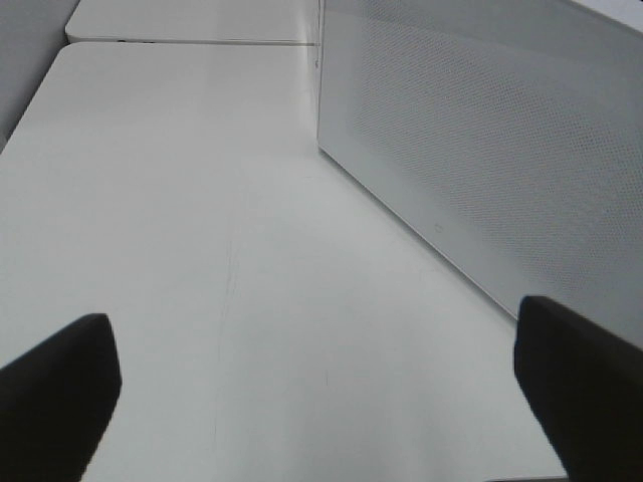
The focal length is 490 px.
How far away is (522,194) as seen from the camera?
0.334 m

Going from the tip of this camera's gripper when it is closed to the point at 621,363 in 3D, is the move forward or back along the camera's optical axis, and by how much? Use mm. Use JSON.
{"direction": "back", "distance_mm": 34}

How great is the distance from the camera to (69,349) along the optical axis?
10.0cm

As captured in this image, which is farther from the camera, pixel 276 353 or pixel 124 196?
pixel 124 196

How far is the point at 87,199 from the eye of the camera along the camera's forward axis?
0.486 m

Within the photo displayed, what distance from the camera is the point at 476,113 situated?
33.8cm

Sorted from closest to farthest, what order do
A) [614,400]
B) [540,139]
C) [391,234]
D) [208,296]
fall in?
[614,400] < [540,139] < [208,296] < [391,234]

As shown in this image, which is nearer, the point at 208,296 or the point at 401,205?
the point at 208,296

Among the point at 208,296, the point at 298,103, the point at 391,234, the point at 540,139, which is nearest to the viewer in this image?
the point at 540,139

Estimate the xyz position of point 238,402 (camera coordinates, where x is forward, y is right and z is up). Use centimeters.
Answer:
(35.5, -5.8, -13.1)

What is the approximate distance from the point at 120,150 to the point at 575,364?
0.520m

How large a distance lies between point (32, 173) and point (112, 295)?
0.618ft

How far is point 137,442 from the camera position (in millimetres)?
336

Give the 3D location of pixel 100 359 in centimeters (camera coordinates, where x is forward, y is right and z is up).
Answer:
(11.2, -4.9, -3.2)

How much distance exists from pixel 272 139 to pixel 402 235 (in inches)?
7.41

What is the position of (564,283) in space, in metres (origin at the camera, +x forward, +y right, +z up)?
(0.339, 0.166, -0.044)

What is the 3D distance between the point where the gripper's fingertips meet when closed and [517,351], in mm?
48

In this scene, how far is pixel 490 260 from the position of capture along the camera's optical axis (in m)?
0.392

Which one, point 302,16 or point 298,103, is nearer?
point 298,103

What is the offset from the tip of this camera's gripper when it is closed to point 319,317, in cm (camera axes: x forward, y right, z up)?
(28.1, 0.0, -4.8)

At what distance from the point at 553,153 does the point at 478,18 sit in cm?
9.3

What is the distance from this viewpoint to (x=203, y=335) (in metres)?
0.389

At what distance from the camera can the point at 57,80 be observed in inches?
24.31

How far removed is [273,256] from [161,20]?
1.508ft

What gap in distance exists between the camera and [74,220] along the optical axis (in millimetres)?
467

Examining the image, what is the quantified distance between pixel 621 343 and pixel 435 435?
27.9cm

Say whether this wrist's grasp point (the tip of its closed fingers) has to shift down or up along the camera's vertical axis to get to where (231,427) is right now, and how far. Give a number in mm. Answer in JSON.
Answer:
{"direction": "down", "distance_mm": 112}
